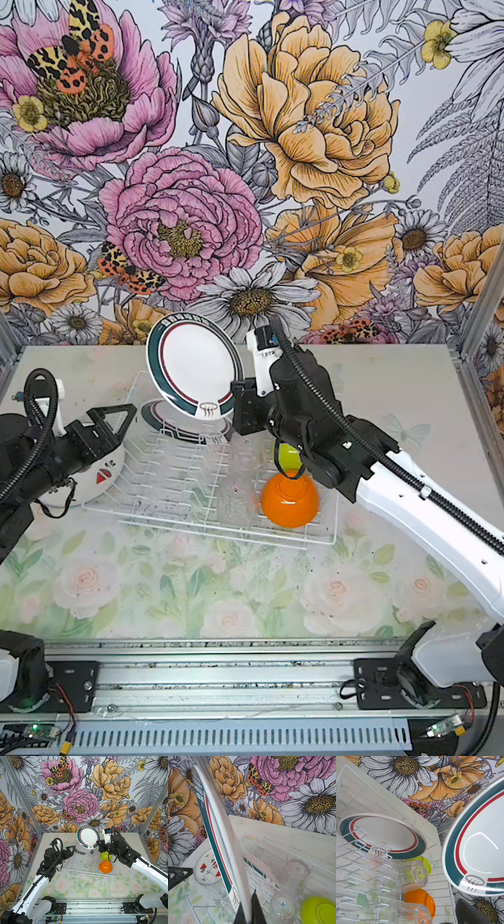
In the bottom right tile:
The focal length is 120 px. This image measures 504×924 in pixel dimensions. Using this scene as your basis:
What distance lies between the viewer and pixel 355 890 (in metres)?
0.28

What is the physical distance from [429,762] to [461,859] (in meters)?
0.46

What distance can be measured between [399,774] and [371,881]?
1.411 feet

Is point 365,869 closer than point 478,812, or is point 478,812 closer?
point 478,812

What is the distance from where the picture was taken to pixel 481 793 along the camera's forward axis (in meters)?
0.13

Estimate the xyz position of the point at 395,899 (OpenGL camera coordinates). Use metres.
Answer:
(-0.080, -0.172, -0.387)

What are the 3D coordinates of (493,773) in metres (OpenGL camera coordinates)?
(0.335, 0.293, -0.660)

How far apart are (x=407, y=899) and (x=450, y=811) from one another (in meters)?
0.63

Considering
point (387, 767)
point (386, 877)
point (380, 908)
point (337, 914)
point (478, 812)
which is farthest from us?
point (387, 767)

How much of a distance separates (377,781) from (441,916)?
63.8cm

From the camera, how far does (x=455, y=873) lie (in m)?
0.20

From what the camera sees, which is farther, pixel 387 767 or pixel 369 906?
pixel 387 767

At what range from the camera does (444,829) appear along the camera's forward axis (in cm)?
99.1

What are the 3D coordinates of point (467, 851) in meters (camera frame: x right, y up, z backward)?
(0.062, -0.015, -0.188)

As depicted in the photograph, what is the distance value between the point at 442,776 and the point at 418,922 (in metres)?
0.55

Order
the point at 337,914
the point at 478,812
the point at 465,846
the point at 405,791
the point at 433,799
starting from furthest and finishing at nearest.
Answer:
1. the point at 433,799
2. the point at 405,791
3. the point at 337,914
4. the point at 465,846
5. the point at 478,812

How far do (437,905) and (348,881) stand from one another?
441 mm

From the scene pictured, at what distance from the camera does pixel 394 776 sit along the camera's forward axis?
1.755ft

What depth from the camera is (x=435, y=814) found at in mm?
855

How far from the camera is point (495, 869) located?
0.22 m

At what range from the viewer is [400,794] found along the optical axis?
25.01 inches

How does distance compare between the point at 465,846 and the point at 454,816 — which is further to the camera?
the point at 454,816

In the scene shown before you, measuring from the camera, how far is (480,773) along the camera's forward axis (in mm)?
640
